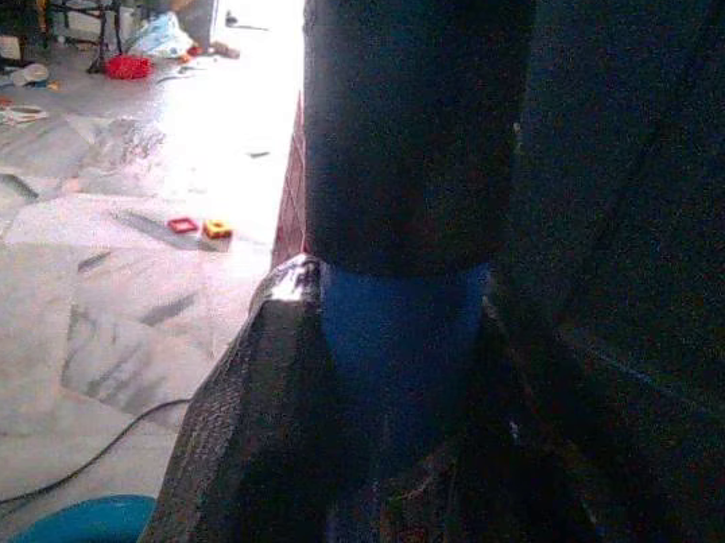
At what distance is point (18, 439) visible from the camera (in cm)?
89.5

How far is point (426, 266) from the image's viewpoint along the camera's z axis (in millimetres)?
58

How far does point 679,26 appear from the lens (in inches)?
13.20

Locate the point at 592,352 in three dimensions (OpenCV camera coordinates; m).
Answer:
(0.178, 0.062, 0.438)

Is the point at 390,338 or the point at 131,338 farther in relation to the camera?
the point at 131,338

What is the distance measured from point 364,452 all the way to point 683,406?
42.0 centimetres

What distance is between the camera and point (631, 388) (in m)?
0.431

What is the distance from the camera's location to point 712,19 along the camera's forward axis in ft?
1.068

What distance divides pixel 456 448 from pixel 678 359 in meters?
0.392

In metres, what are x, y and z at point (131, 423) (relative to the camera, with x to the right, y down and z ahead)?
(-0.409, 0.269, 0.963)

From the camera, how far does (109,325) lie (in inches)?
45.44

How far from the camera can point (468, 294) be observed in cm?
6.3

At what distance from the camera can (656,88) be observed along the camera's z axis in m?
0.353

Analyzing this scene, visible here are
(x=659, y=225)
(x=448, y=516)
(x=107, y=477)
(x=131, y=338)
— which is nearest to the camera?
(x=448, y=516)

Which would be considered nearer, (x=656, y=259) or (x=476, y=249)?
(x=476, y=249)

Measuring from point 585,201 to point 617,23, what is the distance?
0.385 ft

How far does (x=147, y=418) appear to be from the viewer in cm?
98.1

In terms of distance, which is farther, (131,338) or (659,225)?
(131,338)

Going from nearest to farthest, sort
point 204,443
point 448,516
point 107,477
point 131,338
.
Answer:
point 204,443
point 448,516
point 107,477
point 131,338

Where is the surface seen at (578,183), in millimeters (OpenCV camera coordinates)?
(154, -63, 399)

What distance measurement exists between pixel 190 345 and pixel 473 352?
1158 mm

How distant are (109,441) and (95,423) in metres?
0.048

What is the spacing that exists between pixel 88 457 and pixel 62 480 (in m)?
0.050
